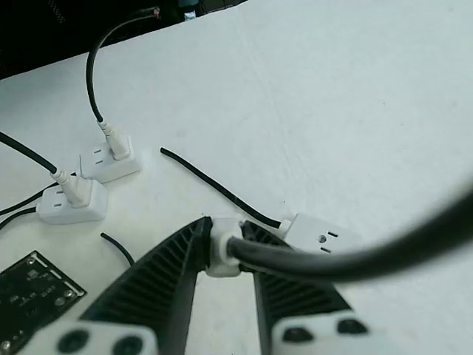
Is the white two-prong plug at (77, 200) too wide to be grasped by fingers that can open only to 1 inch? Answer in JSON. Answer: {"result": true}
What displacement of the white two-prong plug at (77, 200), in camera-frame left/right, up/down and forward/back, would make it coincide with the free white outlet socket at (99, 166)? Answer in inches. Use signs: + is left and up and forward. Answer in JSON. Answer: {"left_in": 0, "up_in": 1, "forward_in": 1}
